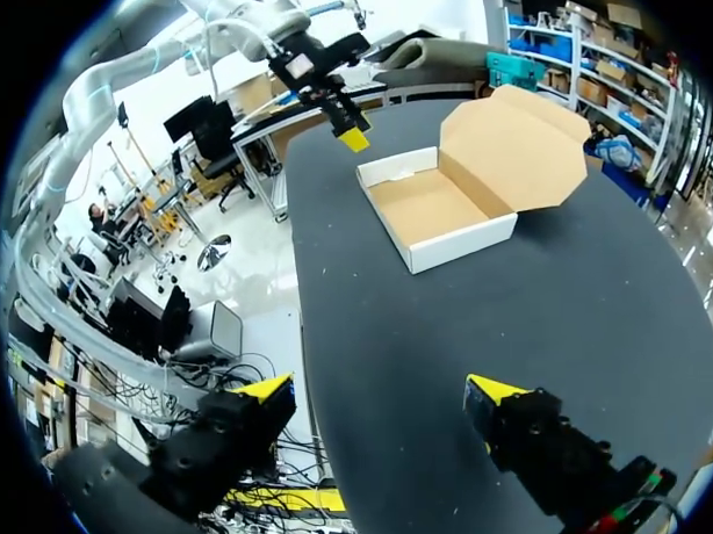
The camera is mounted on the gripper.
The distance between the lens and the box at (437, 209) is 0.323 meters.
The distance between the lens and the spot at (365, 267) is 0.290 meters.
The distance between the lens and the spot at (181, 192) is 1.274 meters.
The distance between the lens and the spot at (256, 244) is 1.695 meters.
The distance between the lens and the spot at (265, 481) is 0.619 meters.
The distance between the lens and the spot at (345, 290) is 0.276 meters.
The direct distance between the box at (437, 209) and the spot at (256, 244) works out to 1.620 meters.
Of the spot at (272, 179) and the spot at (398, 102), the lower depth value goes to the spot at (398, 102).
